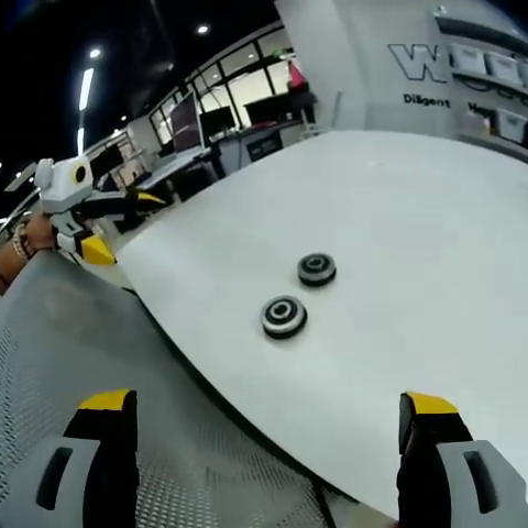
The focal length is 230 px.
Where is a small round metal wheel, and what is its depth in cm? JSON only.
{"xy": [284, 314], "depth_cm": 21.4}
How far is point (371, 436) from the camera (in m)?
0.13
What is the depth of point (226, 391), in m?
0.19
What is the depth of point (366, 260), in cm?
26.2
